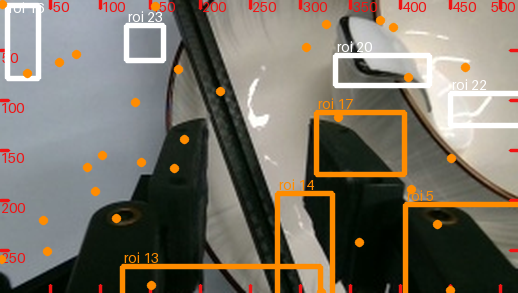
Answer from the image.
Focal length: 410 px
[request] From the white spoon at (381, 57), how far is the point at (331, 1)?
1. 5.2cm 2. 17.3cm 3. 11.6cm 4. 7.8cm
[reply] 3. 11.6cm
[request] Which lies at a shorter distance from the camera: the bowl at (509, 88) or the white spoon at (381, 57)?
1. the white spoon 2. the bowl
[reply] 1. the white spoon
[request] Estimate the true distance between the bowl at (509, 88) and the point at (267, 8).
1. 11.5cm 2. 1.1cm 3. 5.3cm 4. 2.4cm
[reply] 1. 11.5cm
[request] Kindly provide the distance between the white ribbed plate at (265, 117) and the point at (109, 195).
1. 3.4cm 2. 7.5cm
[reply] 2. 7.5cm
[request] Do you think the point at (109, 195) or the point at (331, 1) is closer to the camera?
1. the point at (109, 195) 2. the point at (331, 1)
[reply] 1. the point at (109, 195)
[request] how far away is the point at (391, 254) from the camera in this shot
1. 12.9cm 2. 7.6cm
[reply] 2. 7.6cm
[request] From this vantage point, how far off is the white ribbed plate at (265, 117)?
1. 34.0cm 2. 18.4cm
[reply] 2. 18.4cm
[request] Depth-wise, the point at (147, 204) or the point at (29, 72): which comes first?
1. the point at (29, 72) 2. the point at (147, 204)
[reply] 2. the point at (147, 204)
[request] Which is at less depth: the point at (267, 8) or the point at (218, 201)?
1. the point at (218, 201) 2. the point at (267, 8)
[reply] 1. the point at (218, 201)
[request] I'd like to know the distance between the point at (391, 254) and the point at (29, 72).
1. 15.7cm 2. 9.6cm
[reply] 1. 15.7cm
